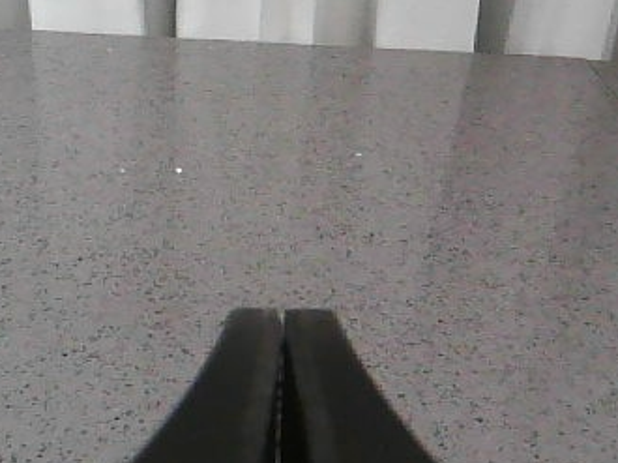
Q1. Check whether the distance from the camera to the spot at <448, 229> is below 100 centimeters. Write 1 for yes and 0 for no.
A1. 1

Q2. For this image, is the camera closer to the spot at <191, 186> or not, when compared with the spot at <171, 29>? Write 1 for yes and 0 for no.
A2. 1

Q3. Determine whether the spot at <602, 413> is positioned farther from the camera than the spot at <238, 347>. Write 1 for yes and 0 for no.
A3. 1

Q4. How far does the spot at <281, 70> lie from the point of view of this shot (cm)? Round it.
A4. 77 centimeters.

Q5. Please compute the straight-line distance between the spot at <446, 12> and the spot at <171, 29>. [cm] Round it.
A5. 25 centimeters.

